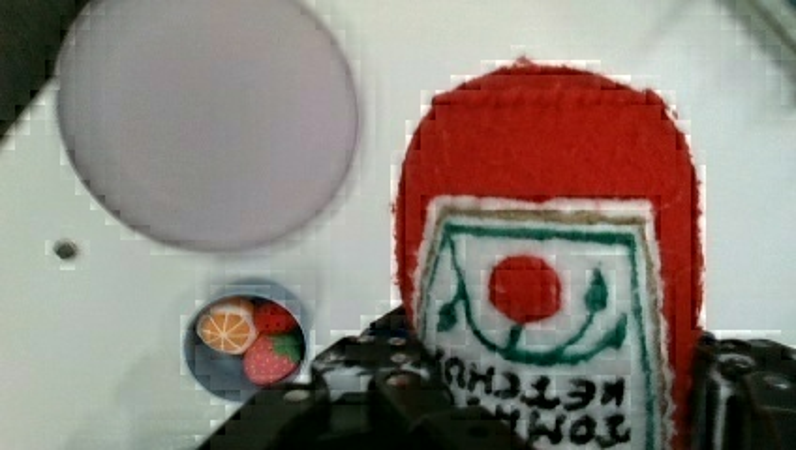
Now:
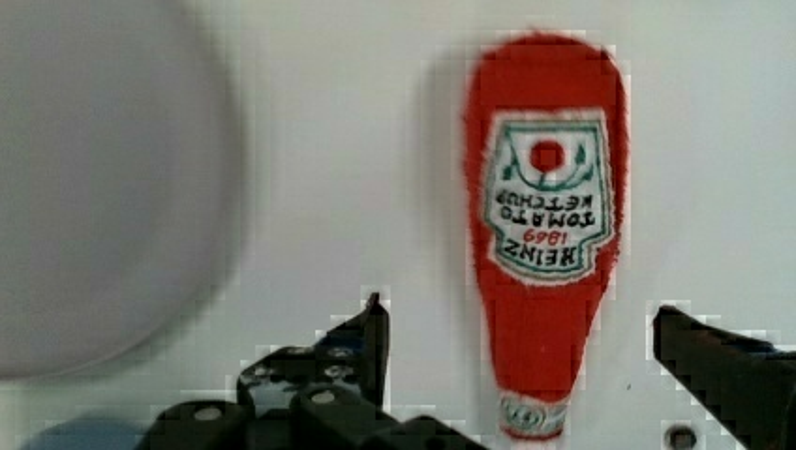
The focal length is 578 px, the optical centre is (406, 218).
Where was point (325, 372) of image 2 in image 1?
on the gripper
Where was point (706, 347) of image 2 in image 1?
on the gripper
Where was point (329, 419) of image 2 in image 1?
on the gripper
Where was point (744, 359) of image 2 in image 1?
on the gripper
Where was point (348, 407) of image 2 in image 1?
on the gripper
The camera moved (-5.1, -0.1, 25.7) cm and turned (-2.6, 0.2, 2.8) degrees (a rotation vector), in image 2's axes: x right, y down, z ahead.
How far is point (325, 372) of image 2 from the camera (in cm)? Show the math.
Match in image 1: it moves with the camera, so can't triangulate
Depth by eye ~ 11.8 cm
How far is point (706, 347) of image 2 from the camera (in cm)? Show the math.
Match in image 1: it moves with the camera, so can't triangulate
Depth by eye ~ 14.5 cm
